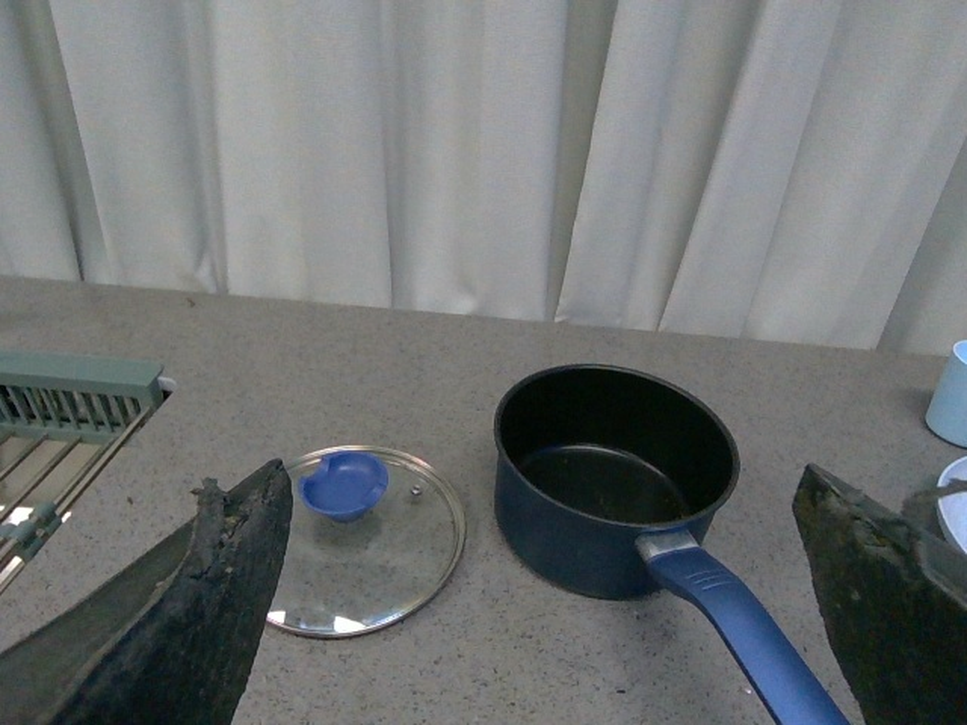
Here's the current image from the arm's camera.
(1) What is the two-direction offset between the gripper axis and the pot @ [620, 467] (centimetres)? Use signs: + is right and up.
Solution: [+10.7, -25.9]
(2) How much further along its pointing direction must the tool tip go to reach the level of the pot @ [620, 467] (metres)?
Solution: 0.324
